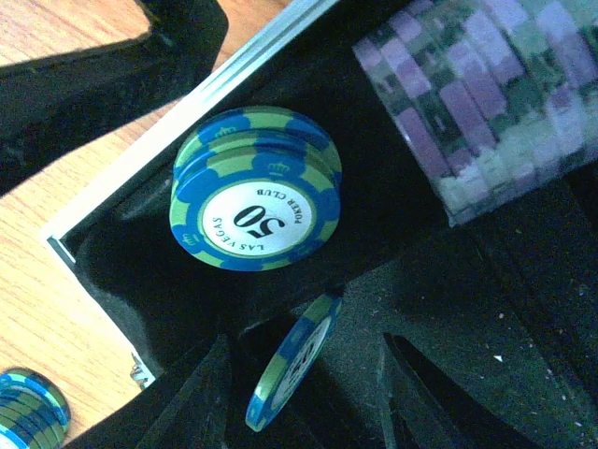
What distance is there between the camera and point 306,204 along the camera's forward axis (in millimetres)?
83

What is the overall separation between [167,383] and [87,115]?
0.152 feet

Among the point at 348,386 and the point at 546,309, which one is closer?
the point at 546,309

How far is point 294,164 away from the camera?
0.244 ft

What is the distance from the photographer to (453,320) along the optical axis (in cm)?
10.5

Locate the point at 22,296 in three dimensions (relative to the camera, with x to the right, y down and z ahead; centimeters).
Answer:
(-11.4, 3.0, 14.9)

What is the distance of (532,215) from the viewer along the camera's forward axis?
0.294 feet

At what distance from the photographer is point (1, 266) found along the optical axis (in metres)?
0.145

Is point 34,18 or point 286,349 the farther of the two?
point 34,18

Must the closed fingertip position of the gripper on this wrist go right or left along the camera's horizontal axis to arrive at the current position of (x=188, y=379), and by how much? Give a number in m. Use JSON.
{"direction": "left", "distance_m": 0.021}

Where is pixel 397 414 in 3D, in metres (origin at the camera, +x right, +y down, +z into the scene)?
(0.022, 0.042, 0.081)

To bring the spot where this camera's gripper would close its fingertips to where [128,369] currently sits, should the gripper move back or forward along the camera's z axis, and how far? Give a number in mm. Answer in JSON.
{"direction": "forward", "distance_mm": 54}

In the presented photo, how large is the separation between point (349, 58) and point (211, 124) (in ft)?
0.100

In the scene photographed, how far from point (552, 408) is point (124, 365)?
0.153 metres

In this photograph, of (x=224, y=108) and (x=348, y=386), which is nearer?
(x=224, y=108)

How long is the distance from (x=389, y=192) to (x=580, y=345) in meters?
0.070

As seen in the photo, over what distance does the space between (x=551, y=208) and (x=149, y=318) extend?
0.103 m

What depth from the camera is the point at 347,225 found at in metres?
0.091

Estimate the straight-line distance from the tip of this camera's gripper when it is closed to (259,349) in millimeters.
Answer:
19

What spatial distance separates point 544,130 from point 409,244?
0.135ft

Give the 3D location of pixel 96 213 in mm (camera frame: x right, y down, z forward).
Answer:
(-49, -2, 88)

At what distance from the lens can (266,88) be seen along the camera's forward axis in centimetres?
7.4

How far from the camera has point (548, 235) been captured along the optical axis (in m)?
0.090

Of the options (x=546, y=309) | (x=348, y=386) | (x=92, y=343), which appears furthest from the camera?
(x=92, y=343)

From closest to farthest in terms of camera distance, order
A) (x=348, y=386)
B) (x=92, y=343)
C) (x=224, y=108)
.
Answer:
(x=224, y=108) < (x=348, y=386) < (x=92, y=343)

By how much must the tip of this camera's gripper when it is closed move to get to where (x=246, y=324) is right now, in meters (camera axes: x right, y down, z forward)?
(-0.016, -0.006, 0.008)

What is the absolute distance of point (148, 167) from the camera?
81 millimetres
